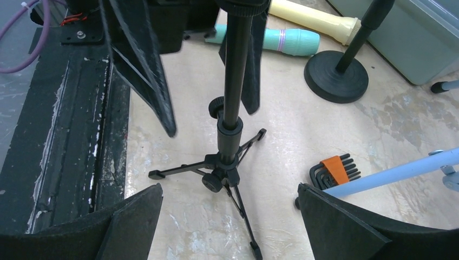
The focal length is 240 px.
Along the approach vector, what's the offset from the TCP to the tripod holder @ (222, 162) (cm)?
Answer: 5.6cm.
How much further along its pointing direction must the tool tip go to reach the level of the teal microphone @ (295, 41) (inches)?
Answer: 12.5in.
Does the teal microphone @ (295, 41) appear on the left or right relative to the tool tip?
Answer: Right.
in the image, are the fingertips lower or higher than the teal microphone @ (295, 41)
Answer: Lower.
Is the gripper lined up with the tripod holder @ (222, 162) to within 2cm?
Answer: No.
